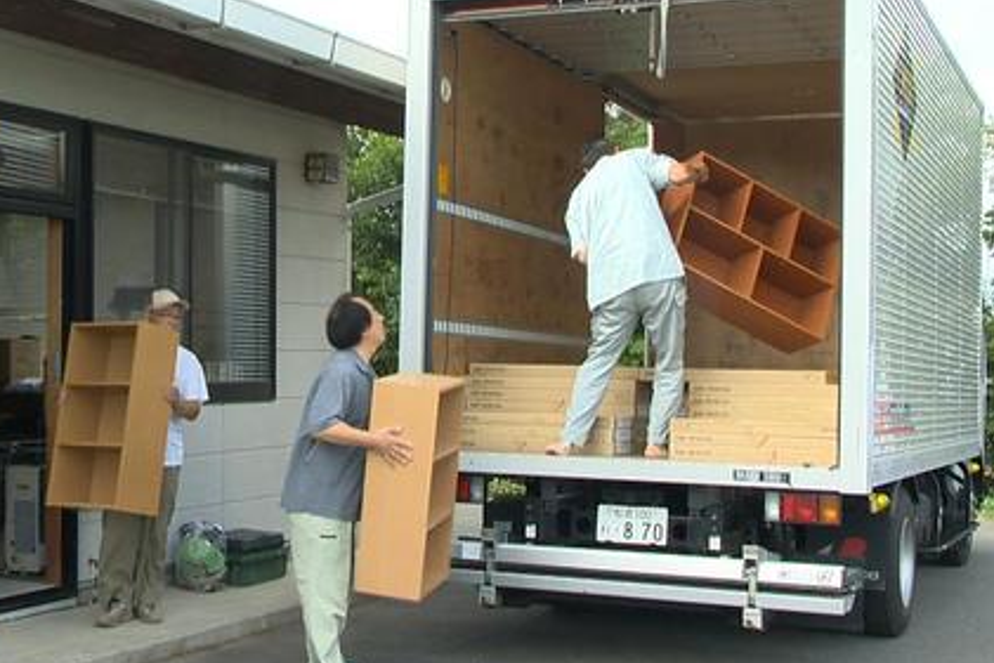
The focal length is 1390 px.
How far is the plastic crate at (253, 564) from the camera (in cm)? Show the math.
Endpoints: (227, 570), (288, 560)
Real size ≈ 37.5 cm
Apparent size = √((288 − 227)² + (570 − 560)²) = 62 px
Distance from the camera = focal length × real size / apparent size = 1390 × 37.5 / 62 = 840.7 cm
